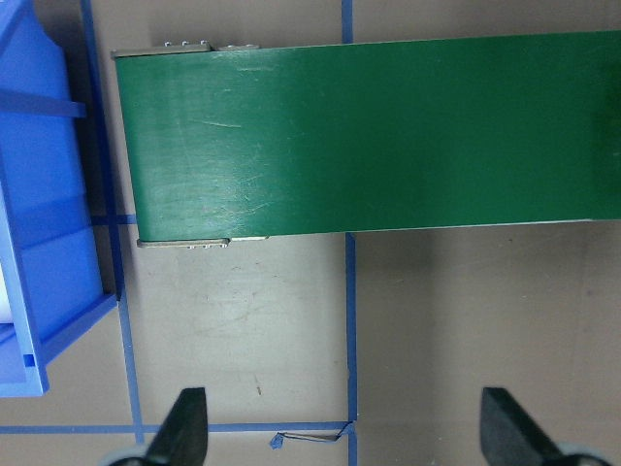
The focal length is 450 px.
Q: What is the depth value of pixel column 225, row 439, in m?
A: About 0.505m.
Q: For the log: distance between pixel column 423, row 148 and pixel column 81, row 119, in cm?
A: About 32.3cm.
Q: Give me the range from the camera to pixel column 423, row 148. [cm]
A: About 36.7cm.
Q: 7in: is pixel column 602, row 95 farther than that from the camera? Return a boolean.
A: True
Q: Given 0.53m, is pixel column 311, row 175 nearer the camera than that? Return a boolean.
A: True
